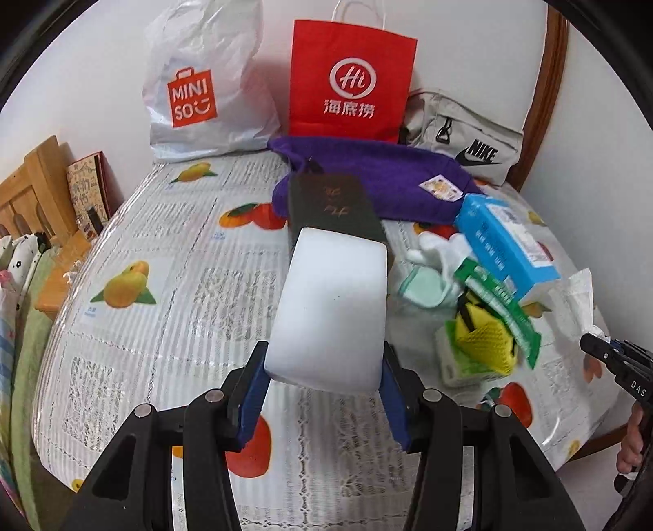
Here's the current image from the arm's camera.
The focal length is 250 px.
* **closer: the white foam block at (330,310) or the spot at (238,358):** the white foam block at (330,310)
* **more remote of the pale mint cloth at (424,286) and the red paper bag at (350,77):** the red paper bag
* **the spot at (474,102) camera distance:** 45.1 cm
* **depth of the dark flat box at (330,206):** 20.9 cm
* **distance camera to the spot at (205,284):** 21.8 cm
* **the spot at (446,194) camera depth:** 37.2 cm
